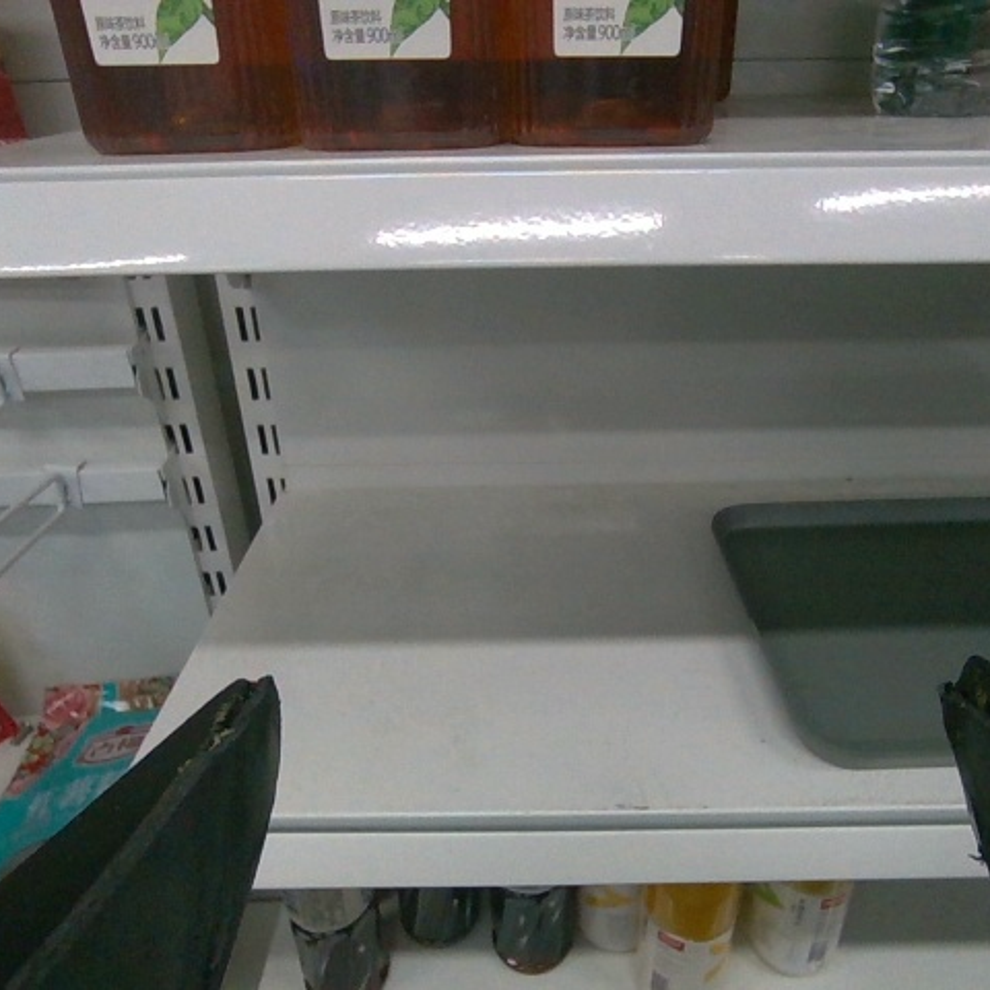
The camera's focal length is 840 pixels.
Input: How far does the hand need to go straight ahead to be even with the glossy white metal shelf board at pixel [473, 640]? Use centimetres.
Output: ~33.3 centimetres
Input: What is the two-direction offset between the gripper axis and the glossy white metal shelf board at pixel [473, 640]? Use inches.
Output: 1.7 inches left, 10.3 inches down
